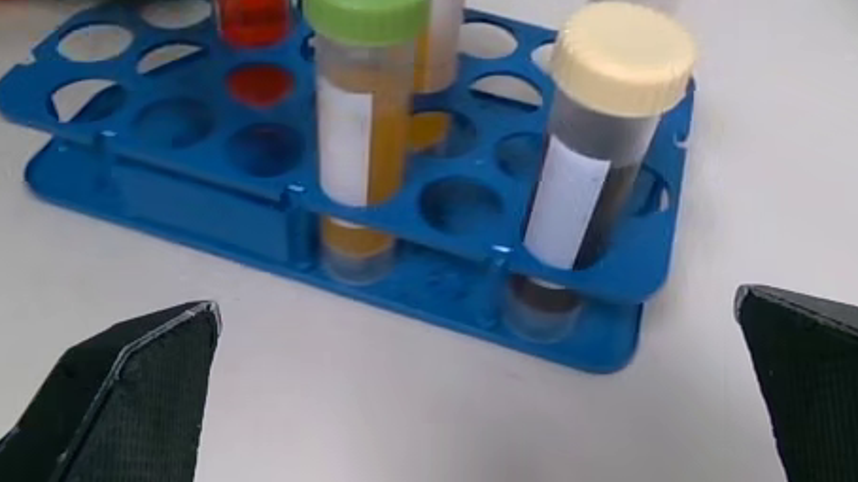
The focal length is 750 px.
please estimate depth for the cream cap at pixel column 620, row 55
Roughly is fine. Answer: around 7 inches
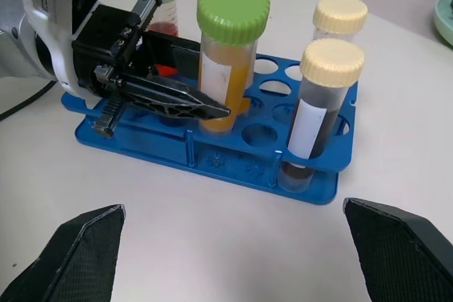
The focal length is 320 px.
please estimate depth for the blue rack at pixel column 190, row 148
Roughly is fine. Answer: around 10 inches
